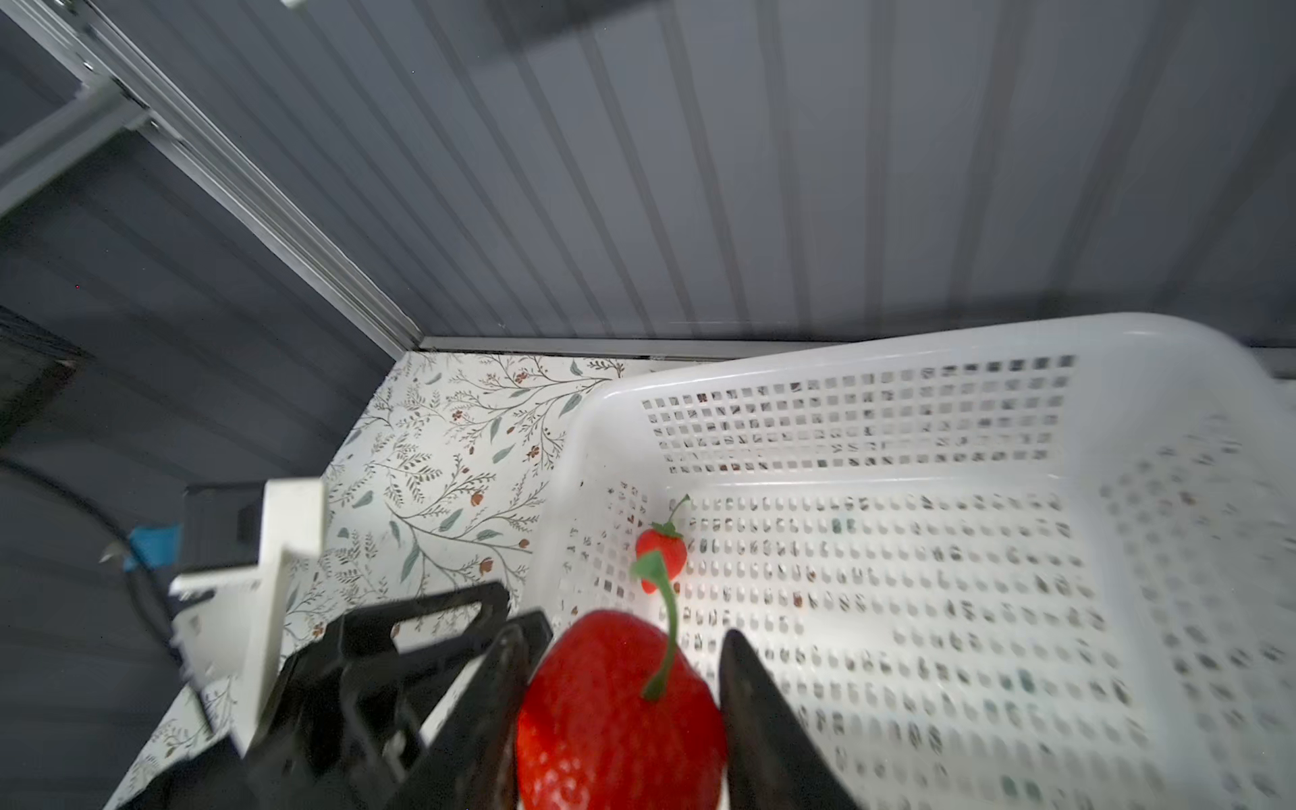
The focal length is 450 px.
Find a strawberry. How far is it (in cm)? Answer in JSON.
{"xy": [618, 740], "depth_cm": 7.0}
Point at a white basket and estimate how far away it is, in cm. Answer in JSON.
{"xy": [983, 524], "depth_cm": 28.9}
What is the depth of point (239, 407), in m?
0.545
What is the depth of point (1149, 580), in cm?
23.6
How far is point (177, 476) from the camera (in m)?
0.503
